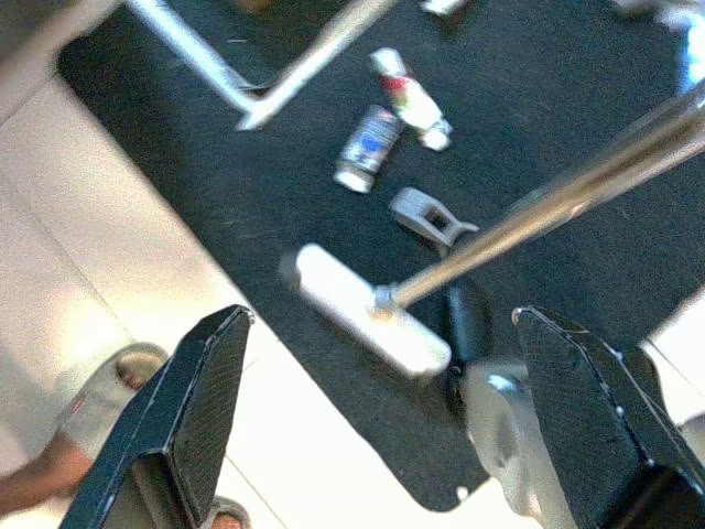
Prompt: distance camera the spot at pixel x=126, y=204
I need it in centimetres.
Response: I'd estimate 68.3 centimeters.

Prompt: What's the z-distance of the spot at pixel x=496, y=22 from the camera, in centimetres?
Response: 65.1 centimeters, roughly.

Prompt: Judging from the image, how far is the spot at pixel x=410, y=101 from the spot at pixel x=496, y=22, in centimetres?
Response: That's roughly 17.9 centimeters.

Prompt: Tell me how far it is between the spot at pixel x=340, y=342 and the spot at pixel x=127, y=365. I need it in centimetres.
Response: roughly 31.0 centimeters

